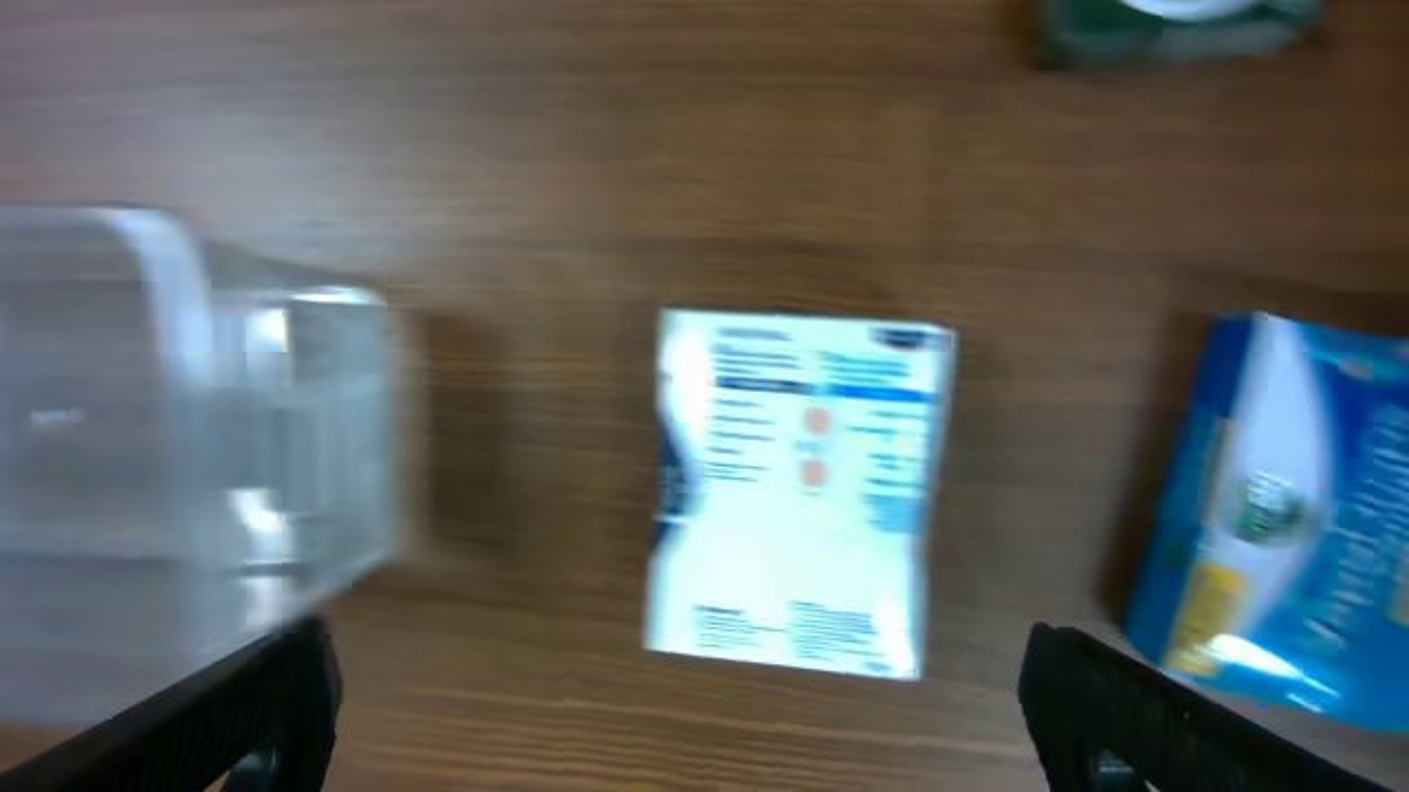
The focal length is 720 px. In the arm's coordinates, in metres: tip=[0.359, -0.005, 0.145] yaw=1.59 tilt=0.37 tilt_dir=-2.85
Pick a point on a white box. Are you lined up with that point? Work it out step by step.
White box: pixel (798, 489)
Where the gripper would land: (741, 481)
Error right in the image ≈ 0.016 m
Error up in the image ≈ -0.002 m
Image right, in the arm's axes = (cos(yaw), sin(yaw)) = (cos(1.59), sin(1.59)) = (-0.019, 1.000)
Image up, in the arm's axes = (-sin(yaw), cos(yaw)) = (-1.000, -0.019)
Move = error right × image right + error up × image up = 0.016 × (-0.019, 1.000) + (-0.002) × (-1.000, -0.019) = (0.002, 0.016) m
New position = tip + move = (0.359, -0.005) + (0.002, 0.016) = (0.361, 0.011) m
Distance to move = √(0.002² + 0.016²) = 0.016 m
Lined up (within 0.02 m)? 0.016 < 0.02, so yes
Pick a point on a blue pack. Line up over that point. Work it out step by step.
Blue pack: pixel (1264, 529)
Where the gripper would land: (741, 481)
Error right in the image ≈ 0.151 m
Error up in the image ≈ -0.012 m
Image right, in the arm's axes = (cos(yaw), sin(yaw)) = (cos(1.59), sin(1.59)) = (-0.019, 1.000)
Image up, in the arm's axes = (-sin(yaw), cos(yaw)) = (-1.000, -0.019)
Move = error right × image right + error up × image up = 0.151 × (-0.019, 1.000) + (-0.012) × (-1.000, -0.019) = (0.009, 0.151) m
New position = tip + move = (0.359, -0.005) + (0.009, 0.151) = (0.368, 0.146) m
Distance to move = √(0.009² + 0.151²) = 0.151 m
Already lined up (within 0.02 m)? 0.151 ≥ 0.02, so no
